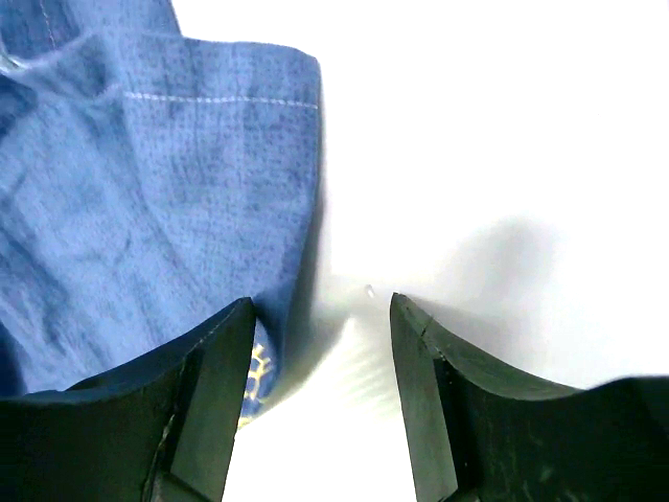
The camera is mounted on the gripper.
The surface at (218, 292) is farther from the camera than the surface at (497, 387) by five inches.
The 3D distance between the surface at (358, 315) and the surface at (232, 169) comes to three inches.
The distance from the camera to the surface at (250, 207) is seven inches.
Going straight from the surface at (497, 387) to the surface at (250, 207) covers five inches.
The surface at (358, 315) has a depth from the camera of six inches.
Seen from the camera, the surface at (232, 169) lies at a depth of six inches.
